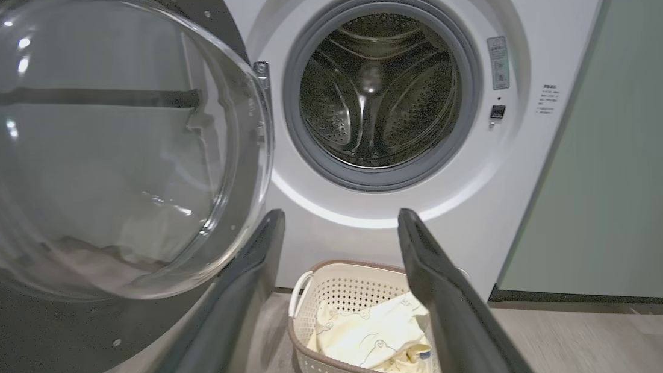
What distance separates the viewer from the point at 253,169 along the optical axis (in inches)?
15.53

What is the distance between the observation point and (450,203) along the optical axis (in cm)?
55.2

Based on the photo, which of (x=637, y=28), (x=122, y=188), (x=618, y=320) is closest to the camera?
(x=122, y=188)

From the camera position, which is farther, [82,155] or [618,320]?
[618,320]

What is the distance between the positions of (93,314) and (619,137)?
738 mm

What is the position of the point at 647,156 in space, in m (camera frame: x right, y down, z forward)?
(0.535, -0.050, 0.458)

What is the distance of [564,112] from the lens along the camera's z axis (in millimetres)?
443

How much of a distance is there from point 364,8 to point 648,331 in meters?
0.958

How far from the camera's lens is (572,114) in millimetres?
436

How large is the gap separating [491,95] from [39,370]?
61.7cm

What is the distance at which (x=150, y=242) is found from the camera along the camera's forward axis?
0.319 metres

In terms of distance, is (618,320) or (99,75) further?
(618,320)

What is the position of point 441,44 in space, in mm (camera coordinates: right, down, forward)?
(170, -220, 441)

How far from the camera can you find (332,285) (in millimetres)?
648

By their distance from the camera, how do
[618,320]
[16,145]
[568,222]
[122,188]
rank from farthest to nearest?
[618,320] → [568,222] → [122,188] → [16,145]

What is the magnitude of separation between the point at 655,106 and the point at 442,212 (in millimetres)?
372

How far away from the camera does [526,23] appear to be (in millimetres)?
381

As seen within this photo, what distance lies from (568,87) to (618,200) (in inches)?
10.18

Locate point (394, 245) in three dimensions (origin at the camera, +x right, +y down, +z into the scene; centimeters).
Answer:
(12.8, 12.1, 60.9)

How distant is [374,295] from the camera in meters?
0.647

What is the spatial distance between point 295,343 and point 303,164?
11.77 inches

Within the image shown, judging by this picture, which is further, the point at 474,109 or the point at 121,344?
the point at 474,109

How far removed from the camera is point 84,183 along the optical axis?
0.250m
